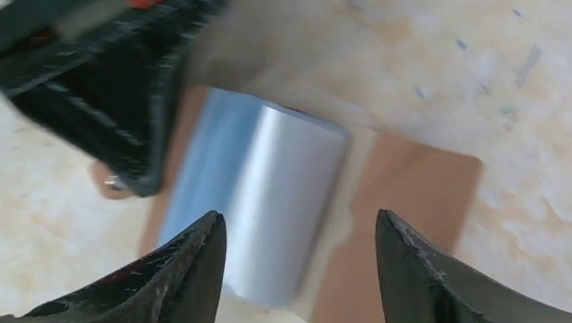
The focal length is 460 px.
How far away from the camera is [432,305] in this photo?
0.082m

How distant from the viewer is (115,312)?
0.073 m

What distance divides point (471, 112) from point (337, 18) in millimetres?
88

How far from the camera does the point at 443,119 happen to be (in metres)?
0.244

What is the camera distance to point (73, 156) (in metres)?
0.243

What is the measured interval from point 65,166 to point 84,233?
3.6 cm

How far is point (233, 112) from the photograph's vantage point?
210mm

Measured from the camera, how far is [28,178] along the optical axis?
0.800 ft

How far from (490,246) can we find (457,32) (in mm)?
119

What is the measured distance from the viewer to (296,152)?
22.4 centimetres

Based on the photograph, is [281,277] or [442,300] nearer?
[442,300]

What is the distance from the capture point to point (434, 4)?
0.240 metres

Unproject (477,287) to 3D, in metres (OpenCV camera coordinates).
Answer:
(0.036, 0.024, 0.086)

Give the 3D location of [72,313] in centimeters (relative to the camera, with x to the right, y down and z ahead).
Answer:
(-3.3, 2.3, 7.2)

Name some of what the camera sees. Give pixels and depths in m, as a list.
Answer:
- blue pocket (266, 197): 0.222 m

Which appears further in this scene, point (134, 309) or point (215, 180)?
point (215, 180)

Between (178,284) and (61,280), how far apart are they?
184 mm

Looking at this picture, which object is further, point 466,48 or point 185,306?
point 466,48
